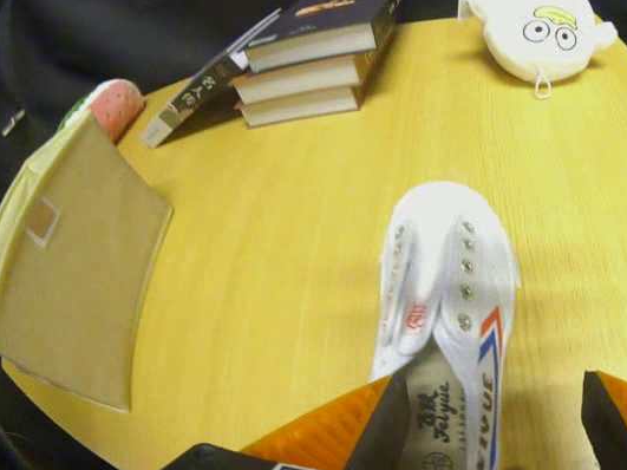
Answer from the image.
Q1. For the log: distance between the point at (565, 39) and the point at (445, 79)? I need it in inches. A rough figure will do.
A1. 6in.

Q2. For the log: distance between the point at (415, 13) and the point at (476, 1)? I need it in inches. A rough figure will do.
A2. 15in.

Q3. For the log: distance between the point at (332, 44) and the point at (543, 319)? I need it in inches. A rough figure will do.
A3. 15in.

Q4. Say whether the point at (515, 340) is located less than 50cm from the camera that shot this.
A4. Yes.

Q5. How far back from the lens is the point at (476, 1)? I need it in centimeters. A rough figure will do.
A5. 34cm.

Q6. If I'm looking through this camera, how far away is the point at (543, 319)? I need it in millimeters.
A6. 212mm.

